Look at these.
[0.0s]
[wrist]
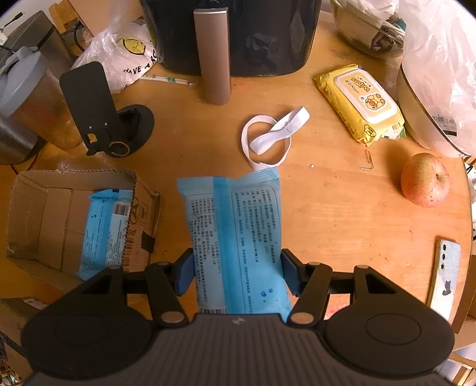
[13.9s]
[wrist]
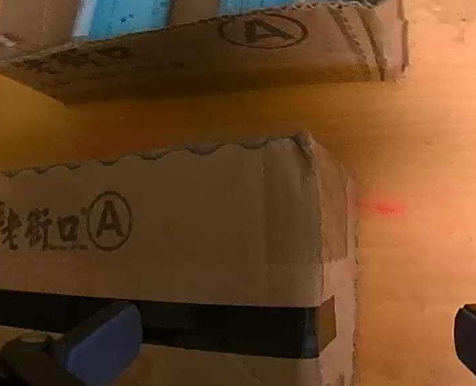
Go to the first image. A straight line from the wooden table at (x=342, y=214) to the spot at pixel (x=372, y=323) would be 22.7 centimetres long.
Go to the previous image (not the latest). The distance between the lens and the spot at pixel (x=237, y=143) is 27.8 centimetres.
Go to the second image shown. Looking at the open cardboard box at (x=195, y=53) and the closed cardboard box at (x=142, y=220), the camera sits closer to the closed cardboard box.
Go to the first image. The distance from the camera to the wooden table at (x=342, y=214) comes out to 25.3 centimetres.
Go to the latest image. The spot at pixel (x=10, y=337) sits 20.8 centimetres from the camera.
